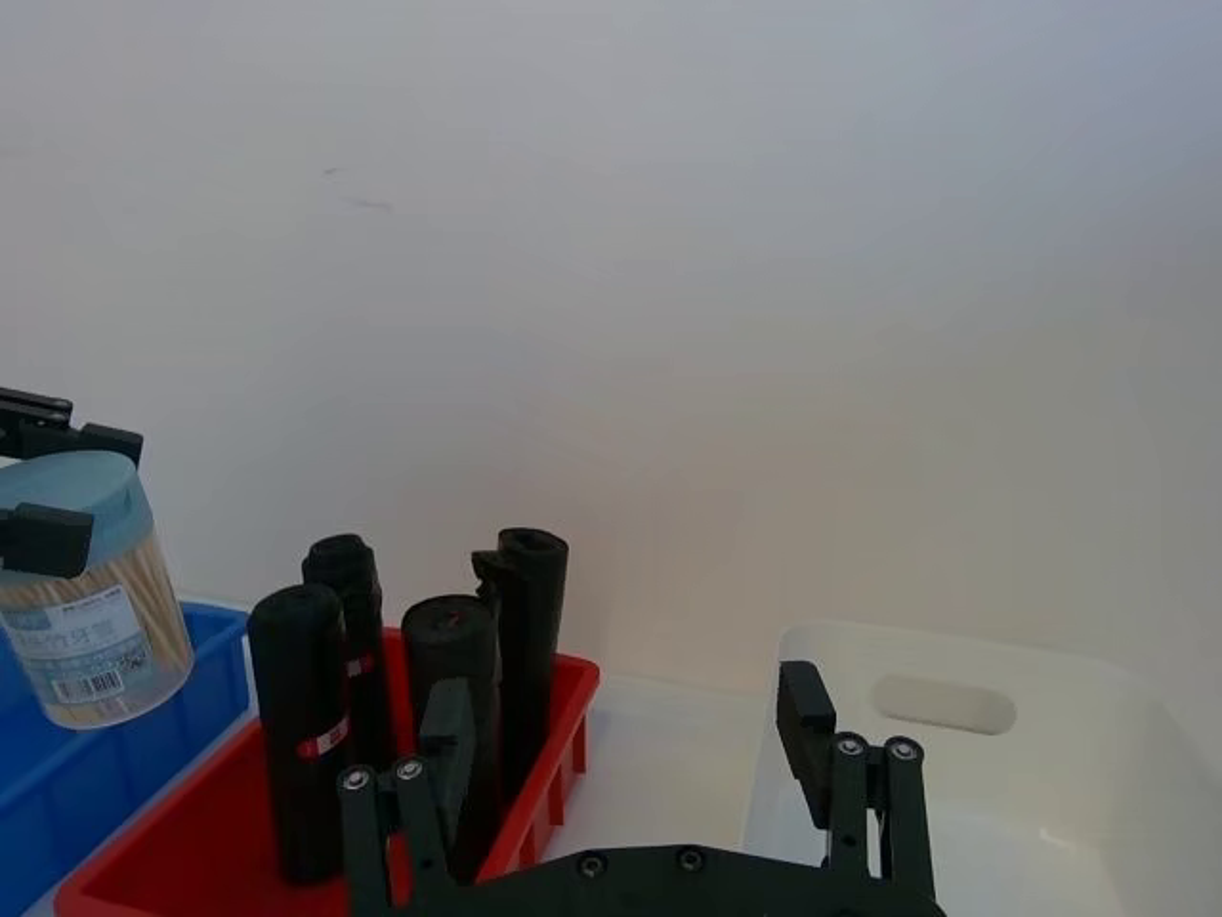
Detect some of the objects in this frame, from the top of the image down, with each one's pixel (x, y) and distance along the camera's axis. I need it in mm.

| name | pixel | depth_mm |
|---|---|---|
| black plastic bag roll | [344, 564] | 424 |
| black plastic bag roll | [524, 579] | 421 |
| black plastic bag roll | [294, 633] | 354 |
| black plastic bag roll | [447, 637] | 342 |
| white plastic bin | [1058, 784] | 425 |
| blue plastic bin | [62, 791] | 400 |
| red plastic bin | [207, 849] | 386 |

